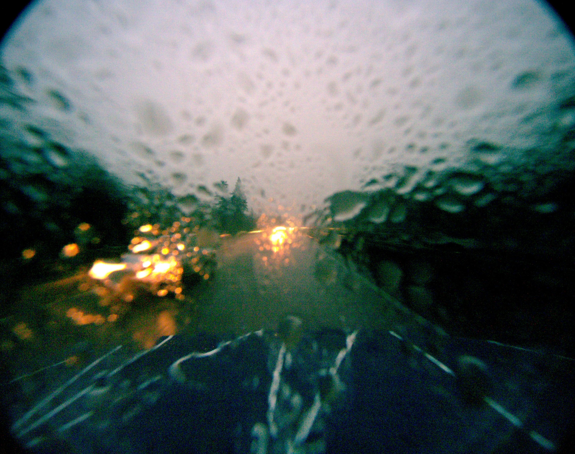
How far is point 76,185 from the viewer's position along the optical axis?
32232 millimetres

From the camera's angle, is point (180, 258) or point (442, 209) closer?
point (180, 258)

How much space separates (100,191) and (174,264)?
3792 cm

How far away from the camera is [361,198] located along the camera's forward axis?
68858mm

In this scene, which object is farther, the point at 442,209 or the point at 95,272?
the point at 442,209

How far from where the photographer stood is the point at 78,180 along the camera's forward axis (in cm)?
3085

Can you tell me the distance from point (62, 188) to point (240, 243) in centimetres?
2874

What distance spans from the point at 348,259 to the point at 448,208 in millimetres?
40483

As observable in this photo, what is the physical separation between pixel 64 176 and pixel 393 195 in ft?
215

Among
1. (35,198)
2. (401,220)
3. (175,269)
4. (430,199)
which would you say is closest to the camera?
(175,269)

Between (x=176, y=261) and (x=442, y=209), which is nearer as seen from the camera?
(x=176, y=261)

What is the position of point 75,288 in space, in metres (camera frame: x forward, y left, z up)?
(6.36, 6.70, -1.85)

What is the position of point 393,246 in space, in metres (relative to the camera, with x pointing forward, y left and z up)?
(8.12, -4.21, -0.70)

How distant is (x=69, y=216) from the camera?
836 inches

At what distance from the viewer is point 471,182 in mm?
39167

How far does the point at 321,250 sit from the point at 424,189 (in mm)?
41255

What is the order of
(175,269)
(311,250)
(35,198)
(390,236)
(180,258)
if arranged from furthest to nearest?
1. (35,198)
2. (311,250)
3. (390,236)
4. (180,258)
5. (175,269)

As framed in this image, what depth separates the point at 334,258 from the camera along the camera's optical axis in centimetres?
1046

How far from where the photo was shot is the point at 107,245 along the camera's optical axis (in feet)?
76.9

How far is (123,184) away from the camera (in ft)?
105

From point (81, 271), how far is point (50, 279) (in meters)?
1.26

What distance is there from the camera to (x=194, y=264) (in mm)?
6034

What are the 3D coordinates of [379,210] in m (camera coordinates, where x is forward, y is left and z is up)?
(67.86, -30.47, 6.19)
